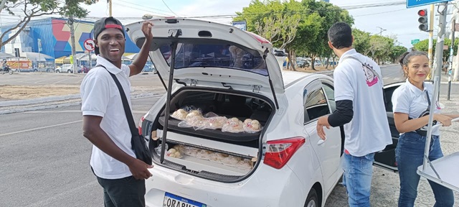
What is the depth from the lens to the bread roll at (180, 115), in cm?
291.6
